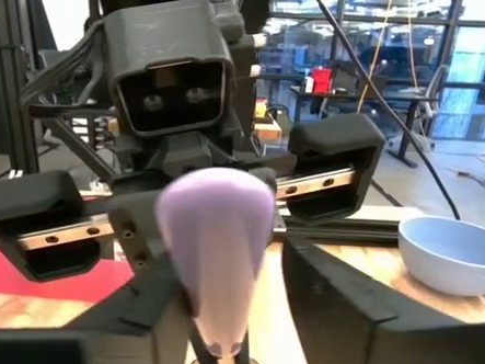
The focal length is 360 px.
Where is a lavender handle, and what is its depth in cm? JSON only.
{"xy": [215, 207], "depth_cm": 6.8}
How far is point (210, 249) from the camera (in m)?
0.077
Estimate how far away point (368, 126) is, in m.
0.164
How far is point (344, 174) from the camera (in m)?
0.178
